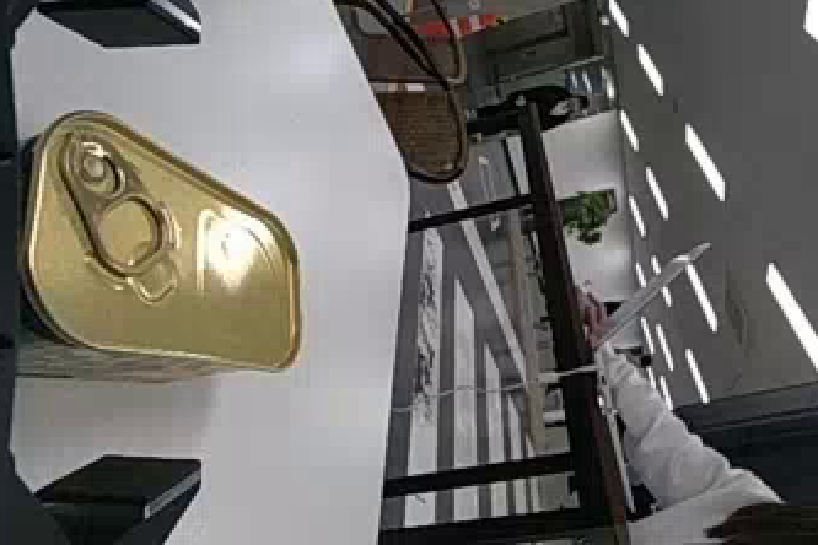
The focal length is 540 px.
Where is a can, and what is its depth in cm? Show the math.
Pixel: (170, 251)
Endpoints: (156, 357), (166, 151)
Size in pixels = √((166 - 156)² + (357 - 151)²) = 206 px
Actual size ≈ 5.5 cm
Depth = focal length × actual size / size in pixels = 540 × 5.5 / 206 = 14.4 cm
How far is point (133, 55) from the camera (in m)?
0.208
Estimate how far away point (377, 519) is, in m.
0.321
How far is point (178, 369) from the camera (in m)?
0.152
